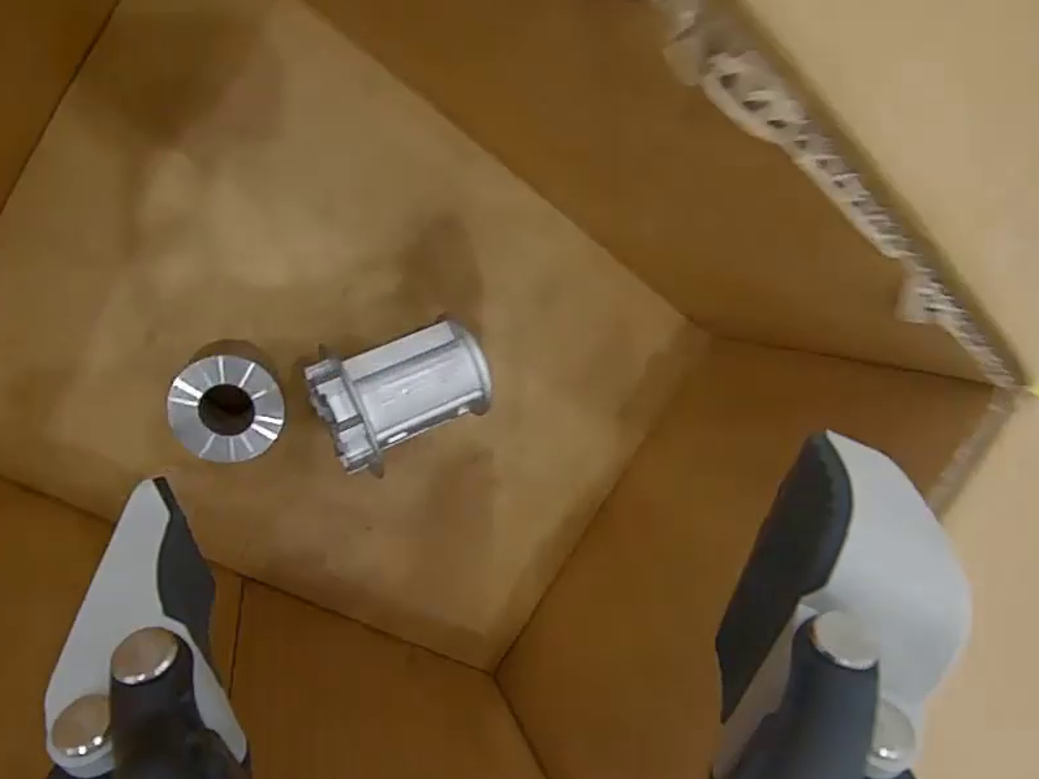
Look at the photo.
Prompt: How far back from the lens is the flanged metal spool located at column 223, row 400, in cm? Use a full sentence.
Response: Along the camera's viewing axis, the flanged metal spool located at column 223, row 400 is 23.6 cm out.

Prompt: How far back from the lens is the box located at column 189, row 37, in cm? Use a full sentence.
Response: Along the camera's viewing axis, the box located at column 189, row 37 is 23.1 cm out.

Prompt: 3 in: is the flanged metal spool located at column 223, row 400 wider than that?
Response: nope

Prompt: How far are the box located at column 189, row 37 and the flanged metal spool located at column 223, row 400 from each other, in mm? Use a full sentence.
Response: From the box located at column 189, row 37 to the flanged metal spool located at column 223, row 400 it is 142 mm.

